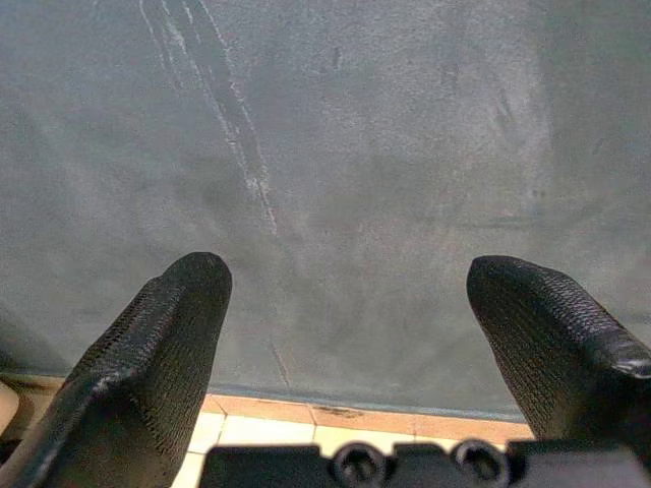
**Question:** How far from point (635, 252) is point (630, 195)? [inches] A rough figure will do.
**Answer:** 3in.

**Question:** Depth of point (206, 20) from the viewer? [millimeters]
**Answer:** 288mm.

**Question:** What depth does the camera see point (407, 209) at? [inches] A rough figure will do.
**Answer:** 15in.

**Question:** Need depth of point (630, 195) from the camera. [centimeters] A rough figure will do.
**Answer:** 33cm.

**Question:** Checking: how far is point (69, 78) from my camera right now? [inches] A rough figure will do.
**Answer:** 13in.

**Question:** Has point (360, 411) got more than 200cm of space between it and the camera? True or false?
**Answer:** False.

